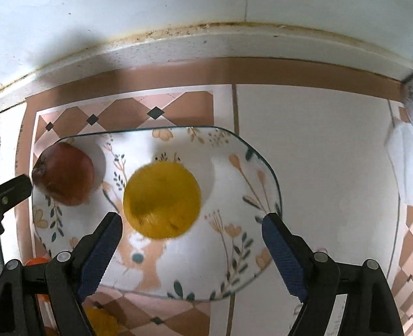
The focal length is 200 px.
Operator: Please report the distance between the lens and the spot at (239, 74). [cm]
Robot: 20.0
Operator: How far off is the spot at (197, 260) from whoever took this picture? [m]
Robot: 0.181
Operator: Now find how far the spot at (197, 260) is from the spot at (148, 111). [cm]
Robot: 16.2
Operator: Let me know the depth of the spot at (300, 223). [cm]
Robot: 18.4
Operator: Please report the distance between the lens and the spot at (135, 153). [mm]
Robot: 190
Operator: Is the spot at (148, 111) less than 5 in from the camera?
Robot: Nope.
